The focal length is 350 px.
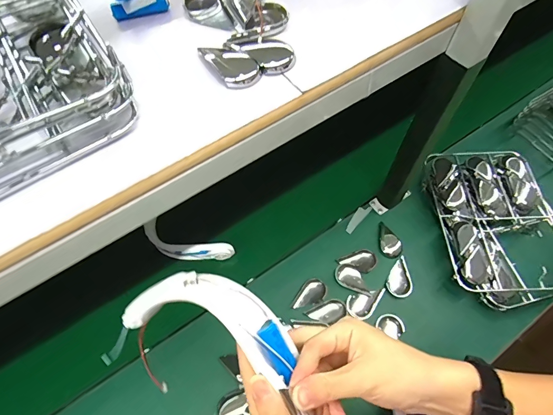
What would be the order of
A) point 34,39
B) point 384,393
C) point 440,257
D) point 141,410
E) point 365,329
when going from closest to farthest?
1. point 384,393
2. point 365,329
3. point 34,39
4. point 141,410
5. point 440,257

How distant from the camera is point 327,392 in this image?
26.9 centimetres

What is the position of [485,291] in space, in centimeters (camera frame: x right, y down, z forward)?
(40.1, 16.1, 66.6)

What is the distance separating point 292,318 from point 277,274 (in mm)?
94

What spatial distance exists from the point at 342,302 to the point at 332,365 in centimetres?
35.7

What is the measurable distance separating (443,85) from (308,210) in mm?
421

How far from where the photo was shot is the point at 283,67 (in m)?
0.381

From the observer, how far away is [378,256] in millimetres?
752

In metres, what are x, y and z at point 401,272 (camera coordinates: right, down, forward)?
(0.264, 0.136, 0.731)

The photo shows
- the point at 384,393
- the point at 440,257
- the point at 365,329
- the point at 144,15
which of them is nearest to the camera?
the point at 384,393

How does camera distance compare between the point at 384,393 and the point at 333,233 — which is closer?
the point at 384,393

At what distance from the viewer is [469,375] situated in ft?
0.976

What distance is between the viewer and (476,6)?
41.3 cm

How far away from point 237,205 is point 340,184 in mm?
249

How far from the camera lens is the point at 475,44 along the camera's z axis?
17.41 inches

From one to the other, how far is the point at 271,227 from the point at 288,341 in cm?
56.0

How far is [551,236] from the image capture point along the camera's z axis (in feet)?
2.389

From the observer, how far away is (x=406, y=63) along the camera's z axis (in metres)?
0.554

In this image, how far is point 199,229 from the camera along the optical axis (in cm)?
82.3

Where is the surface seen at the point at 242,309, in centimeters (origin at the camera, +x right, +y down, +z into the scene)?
(-3.0, 9.1, 30.8)

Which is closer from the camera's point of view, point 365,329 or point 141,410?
point 365,329

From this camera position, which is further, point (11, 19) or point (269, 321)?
point (11, 19)

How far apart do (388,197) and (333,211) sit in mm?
134
